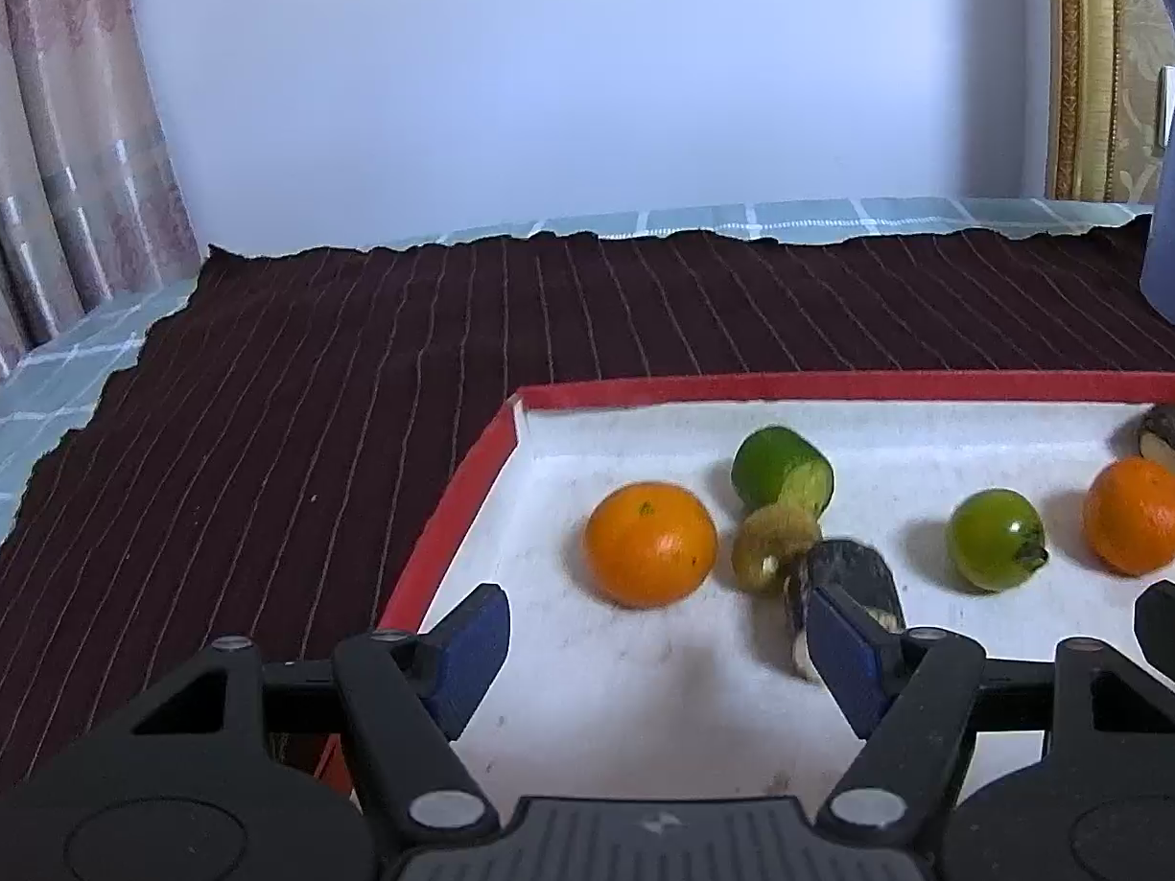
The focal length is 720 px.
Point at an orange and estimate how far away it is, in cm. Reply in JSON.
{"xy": [650, 544], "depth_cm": 21.4}
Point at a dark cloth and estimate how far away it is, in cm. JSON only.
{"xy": [331, 383], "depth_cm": 38.0}
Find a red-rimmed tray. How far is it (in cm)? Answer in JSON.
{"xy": [858, 386], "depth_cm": 27.0}
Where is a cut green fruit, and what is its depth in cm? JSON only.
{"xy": [783, 467], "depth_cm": 23.9}
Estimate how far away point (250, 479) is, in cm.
30.9
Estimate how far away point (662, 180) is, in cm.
80.6
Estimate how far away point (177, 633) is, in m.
0.228
